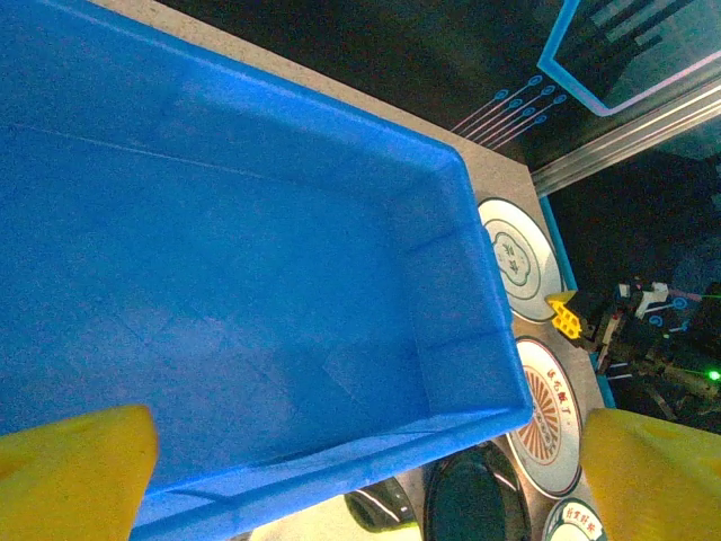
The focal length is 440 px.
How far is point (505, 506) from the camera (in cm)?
41.5
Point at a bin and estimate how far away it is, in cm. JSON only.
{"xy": [243, 256], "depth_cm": 32.1}
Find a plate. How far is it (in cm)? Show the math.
Location: (522, 247)
Opposite edges: (505, 201), (547, 320)
Size in the image = sqrt((547 - 505)^2 + (320 - 201)^2) = 126 px
True size ≈ 18.2 cm
Distance = focal length * true size / size in the image = 440 * 18.2 / 126 = 63.6 cm
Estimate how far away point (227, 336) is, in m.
0.292
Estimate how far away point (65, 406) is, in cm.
22.1
